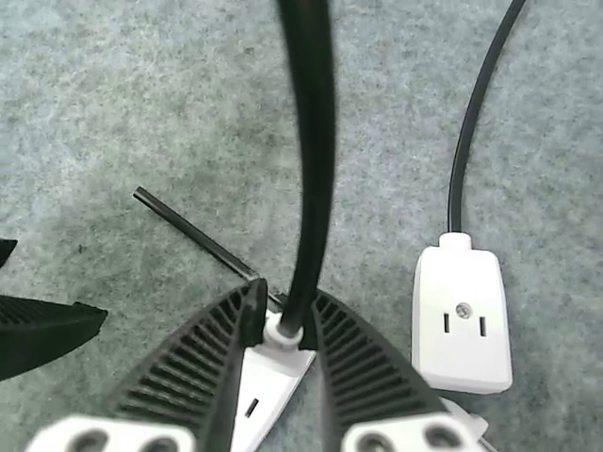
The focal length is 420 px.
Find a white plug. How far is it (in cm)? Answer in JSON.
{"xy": [462, 348], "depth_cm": 14.3}
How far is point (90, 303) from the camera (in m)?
0.184
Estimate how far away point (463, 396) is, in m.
0.158
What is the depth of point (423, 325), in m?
0.148
